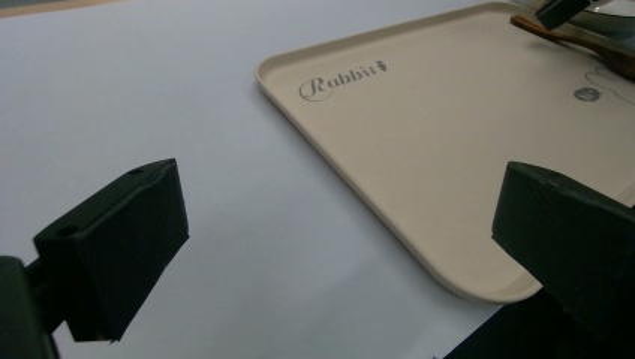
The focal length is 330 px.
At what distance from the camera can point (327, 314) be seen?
156 millimetres

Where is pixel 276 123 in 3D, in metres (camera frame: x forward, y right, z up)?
(0.254, -0.032, 0.044)

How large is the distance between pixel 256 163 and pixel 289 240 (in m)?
0.07

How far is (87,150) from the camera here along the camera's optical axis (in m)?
0.23

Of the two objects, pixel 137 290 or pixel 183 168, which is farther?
pixel 183 168

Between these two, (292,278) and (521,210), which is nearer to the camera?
(521,210)

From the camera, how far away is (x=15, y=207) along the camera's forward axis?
7.49 inches

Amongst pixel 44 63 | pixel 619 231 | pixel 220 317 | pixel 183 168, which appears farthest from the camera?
pixel 44 63

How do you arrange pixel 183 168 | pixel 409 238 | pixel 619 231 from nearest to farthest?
pixel 619 231 → pixel 409 238 → pixel 183 168

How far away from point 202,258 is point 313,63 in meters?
0.22

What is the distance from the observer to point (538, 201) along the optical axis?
0.260 ft

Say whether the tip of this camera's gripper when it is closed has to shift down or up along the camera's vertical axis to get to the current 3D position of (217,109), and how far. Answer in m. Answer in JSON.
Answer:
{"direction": "up", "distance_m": 0.058}

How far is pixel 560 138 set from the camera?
258 millimetres

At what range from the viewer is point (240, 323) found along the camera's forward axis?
151mm

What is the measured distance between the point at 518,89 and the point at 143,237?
0.34m

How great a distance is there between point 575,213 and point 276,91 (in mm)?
245

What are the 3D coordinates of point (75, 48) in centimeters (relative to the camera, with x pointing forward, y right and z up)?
(31.8, -23.9, 13.0)

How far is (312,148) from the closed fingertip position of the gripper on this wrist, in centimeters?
12.9

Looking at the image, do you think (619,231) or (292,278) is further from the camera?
(292,278)

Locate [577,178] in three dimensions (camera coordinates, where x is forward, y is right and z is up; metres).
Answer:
(0.228, 0.184, 0.001)

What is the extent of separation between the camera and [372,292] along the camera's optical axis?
0.541ft

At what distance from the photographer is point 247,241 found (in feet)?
0.60

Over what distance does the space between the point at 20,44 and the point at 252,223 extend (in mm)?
324

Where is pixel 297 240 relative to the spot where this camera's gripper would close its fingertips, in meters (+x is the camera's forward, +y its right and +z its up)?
(0.072, -0.021, -0.032)

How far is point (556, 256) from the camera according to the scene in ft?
0.25

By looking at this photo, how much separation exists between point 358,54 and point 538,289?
0.849 ft

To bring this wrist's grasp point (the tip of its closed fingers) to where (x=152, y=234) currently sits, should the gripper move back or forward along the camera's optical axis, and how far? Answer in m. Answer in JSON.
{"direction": "back", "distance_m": 0.036}
